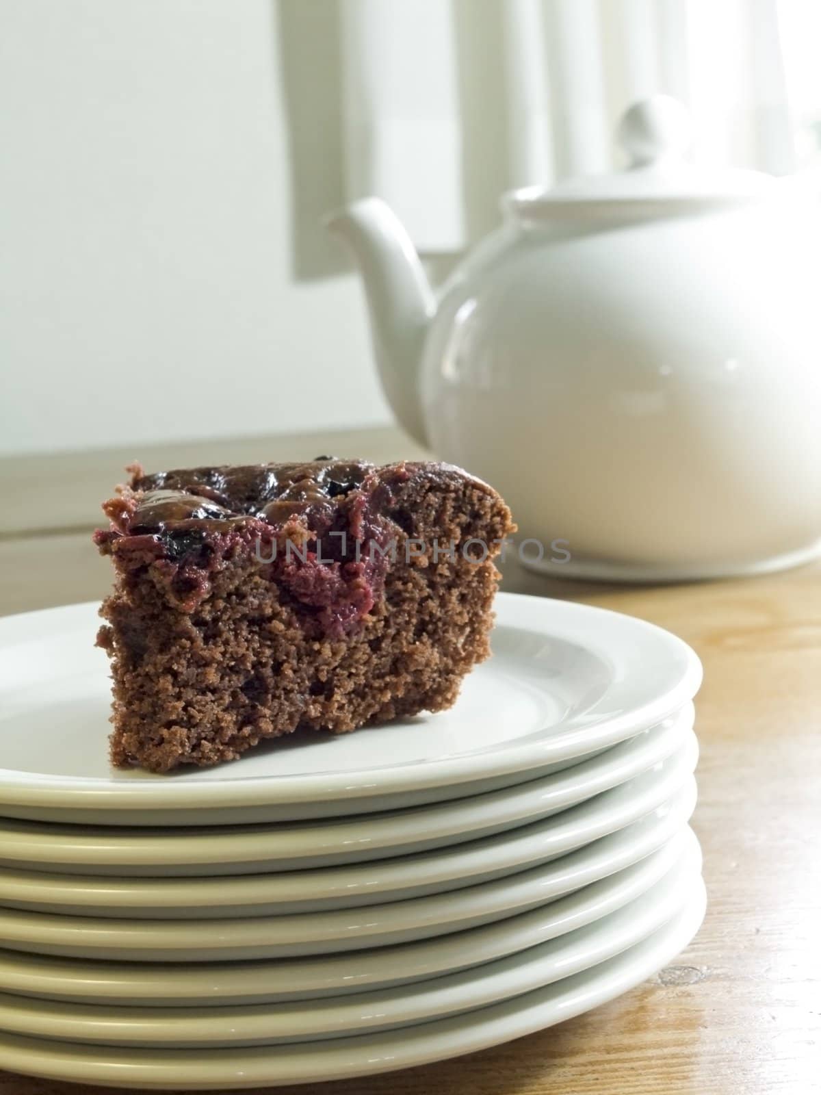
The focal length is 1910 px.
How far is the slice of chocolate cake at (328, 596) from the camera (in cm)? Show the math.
Edge pixels: (99, 614), (494, 614)
Real size ≈ 9.0 cm
Size in pixels = 494 − 99 = 395 px
Depth = focal length × real size / size in pixels = 1910 × 9.0 / 395 = 43.5 cm
